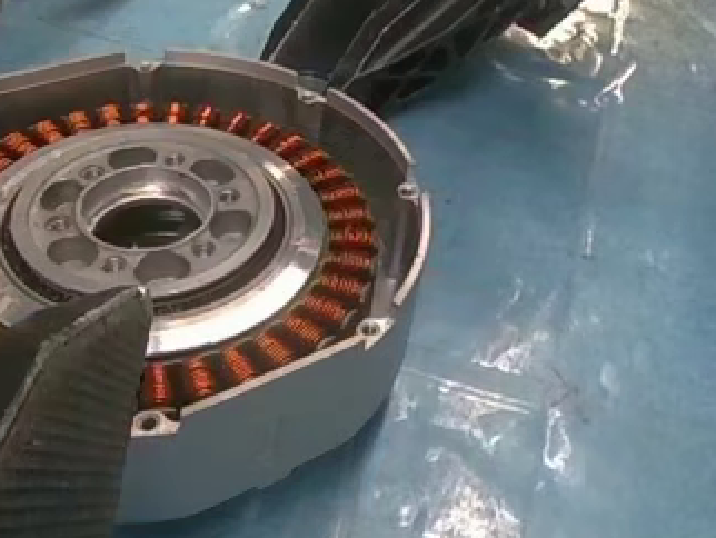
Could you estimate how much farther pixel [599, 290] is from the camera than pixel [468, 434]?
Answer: 3.3 cm
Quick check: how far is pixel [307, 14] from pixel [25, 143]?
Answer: 8.7 cm
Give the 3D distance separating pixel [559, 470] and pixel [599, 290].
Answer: 5.0 cm
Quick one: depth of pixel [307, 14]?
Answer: 21.9 cm
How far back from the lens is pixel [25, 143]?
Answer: 15.9 cm
